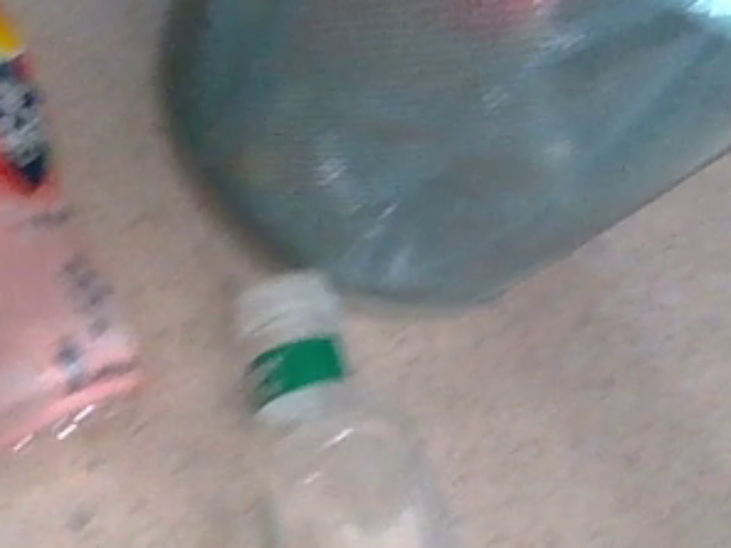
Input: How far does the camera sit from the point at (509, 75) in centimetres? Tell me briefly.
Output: Approximately 27.5cm.
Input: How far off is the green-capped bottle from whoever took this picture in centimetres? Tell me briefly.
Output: Depth: 32.8cm.
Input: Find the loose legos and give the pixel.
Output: The camera can't see the loose legos from here.
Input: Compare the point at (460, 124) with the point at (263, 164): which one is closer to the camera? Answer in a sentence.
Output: That's the point at (460, 124).
